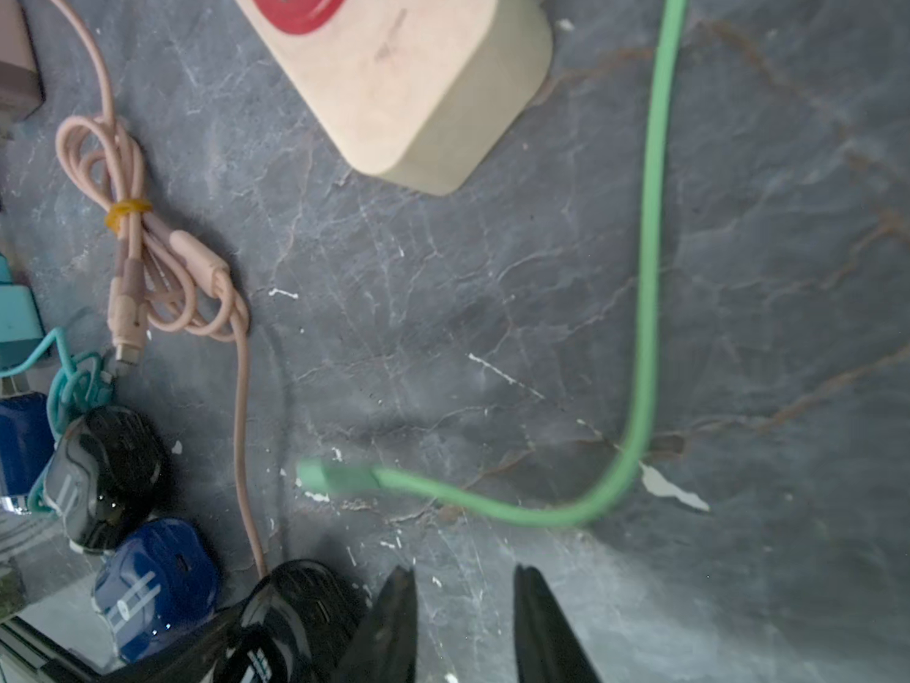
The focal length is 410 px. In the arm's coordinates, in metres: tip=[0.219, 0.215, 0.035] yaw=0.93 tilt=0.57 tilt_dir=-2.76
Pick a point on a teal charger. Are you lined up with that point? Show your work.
Teal charger: pixel (2, 328)
Going straight down, the gripper lands at: (514, 523)
Error right in the picture ≈ -0.317 m
Error up in the picture ≈ 0.035 m
Picture right, in the arm's axes = (cos(yaw), sin(yaw)) = (cos(0.93), sin(0.93)) = (0.598, 0.802)
Picture up, in the arm's axes = (-sin(yaw), cos(yaw)) = (-0.802, 0.598)
Move = error right · picture right + error up · picture up = -0.317 · (0.598, 0.802) + 0.035 · (-0.802, 0.598) = (-0.218, -0.233) m
Target = tip + move = (0.219, 0.215) + (-0.218, -0.233) = (0.001, -0.018) m
Distance to move = √((-0.218)² + (-0.233)²) = 0.319 m
Lined up (within 0.02 m)? 0.319 ≥ 0.02, so no
